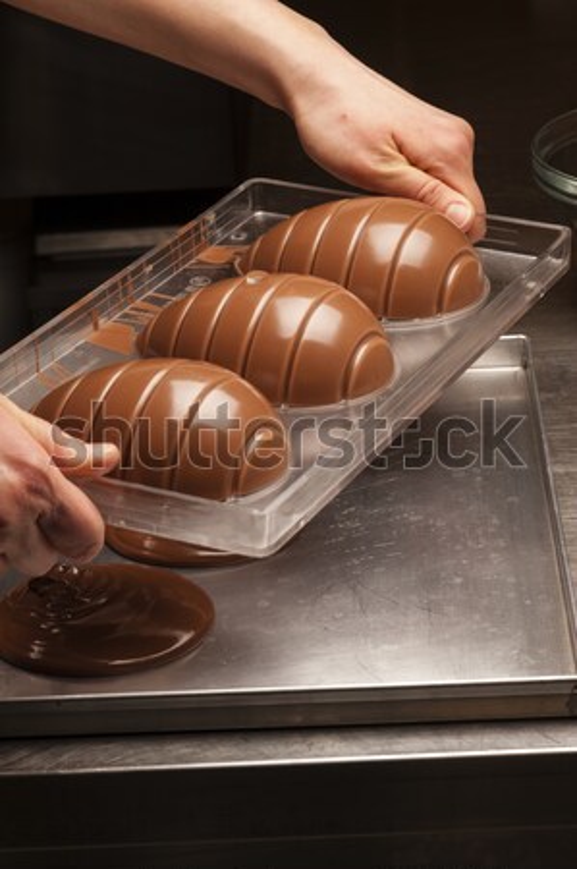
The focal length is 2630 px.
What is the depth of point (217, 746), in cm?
144.1
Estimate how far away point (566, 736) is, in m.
1.43
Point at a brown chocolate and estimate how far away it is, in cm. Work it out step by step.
Location: (278, 336)
Edges: (157, 315), (392, 358)
Apparent span = sqrt((392 - 157)**2 + (358 - 315)**2) = 239 px
True span ~ 14.0 cm
Distance from the camera = focal length * true span / apparent span = 2630 * 14.0 / 239 = 154.1 cm
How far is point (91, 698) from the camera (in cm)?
144.8
